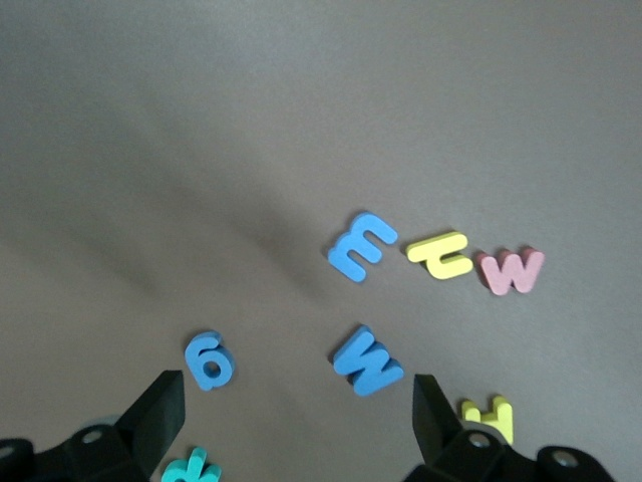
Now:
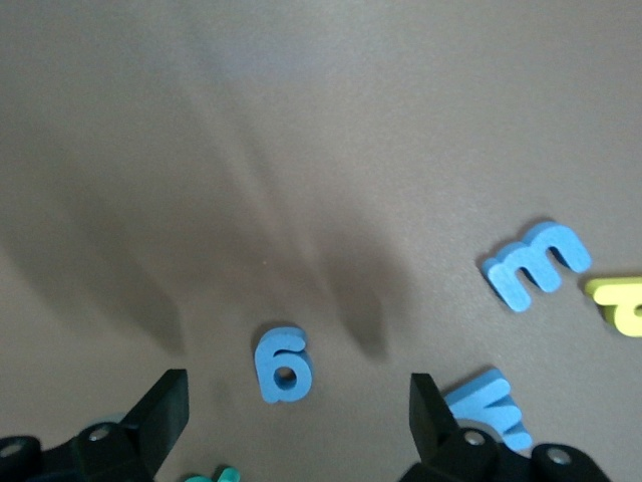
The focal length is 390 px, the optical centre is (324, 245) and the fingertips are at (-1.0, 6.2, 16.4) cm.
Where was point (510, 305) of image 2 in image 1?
[352, 278]
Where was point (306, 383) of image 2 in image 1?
[228, 370]
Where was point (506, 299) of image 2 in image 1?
[347, 275]
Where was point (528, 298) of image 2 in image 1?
[363, 270]
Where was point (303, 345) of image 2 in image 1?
[218, 342]
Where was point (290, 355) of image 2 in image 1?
[211, 352]
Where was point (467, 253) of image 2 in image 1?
[314, 247]
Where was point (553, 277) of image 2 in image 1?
[375, 251]
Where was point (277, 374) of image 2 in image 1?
[206, 368]
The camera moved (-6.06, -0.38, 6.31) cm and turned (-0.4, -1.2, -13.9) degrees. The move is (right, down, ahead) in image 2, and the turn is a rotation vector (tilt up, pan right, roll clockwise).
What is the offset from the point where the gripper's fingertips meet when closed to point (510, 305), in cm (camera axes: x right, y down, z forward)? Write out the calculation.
Match in image 1: (352, 278)
Lens distortion: small
Corrected for the turn = (352, 278) rotated by (0.4, 1.2, 13.9) degrees = (352, 282)
Parallax in x = 352 − 510 = -158 px
Pixels from centre = 352 − 324 = 28 px
Depth = (focal length × move right − pixels from centre × move ahead) ÷ parallax = (390 × (-6.06) − 28 × 6.31) ÷ (-158) = (-2363.4 − 176.68) ÷ (-158) = -2540.08 ÷ (-158) = 16.1 cm
Right of the camera = (x − centre x) × depth ÷ focal length = (510 − 324) × 16.1 ÷ 390 = 7.7 cm
Down from the camera = (y − centre y) × depth ÷ focal length = (305 − 245) × 16.1 ÷ 390 = 2.5 cm
From the fingertips = (right, down, depth) − fingertips = (7.7, 2.5, 16.1) − (-1.0, 6.2, 16.4) = (8.7, -3.7, -0.3) cm
Is that point where the fingertips would close? no
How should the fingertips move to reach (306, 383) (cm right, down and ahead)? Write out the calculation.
Match in image 1: (228, 370)
Lens distortion: small
Corrected for the turn = (228, 370) rotated by (0.4, 1.2, 13.9) degrees = (210, 341)
Parallax in x = 210 − 306 = -96 px
Pixels from centre = 210 − 324 = -114 px
Depth = (focal length × move right − pixels from centre × move ahead) ÷ parallax = (390 × (-6.06) − (-114) × 6.31) ÷ (-96) = (-2363.4 − (-719.34)) ÷ (-96) = -1644.06 ÷ (-96) = 17.1 cm
Right of the camera = (x − centre x) × depth ÷ focal length = (306 − 324) × 17.1 ÷ 390 = -0.8 cm
Down from the camera = (y − centre y) × depth ÷ focal length = (383 − 245) × 17.1 ÷ 390 = 6.1 cm
From the fingertips = (right, down, depth) − fingertips = (-0.8, 6.1, 17.1) − (-1.0, 6.2, 16.4) = (0.2, -0.1, 0.7) cm
Is that point where the fingertips would close? maybe
